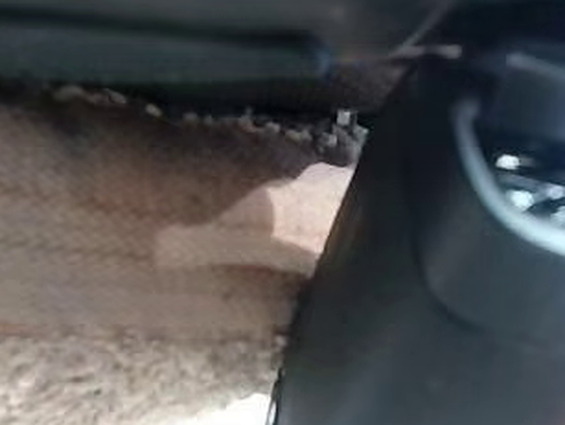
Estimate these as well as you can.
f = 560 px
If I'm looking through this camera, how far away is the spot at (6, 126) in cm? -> Approx. 7.5 cm.
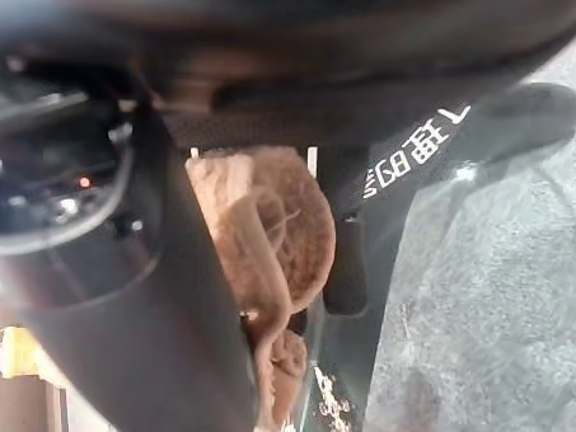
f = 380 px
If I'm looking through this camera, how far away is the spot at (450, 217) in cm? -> Approx. 66.1 cm.
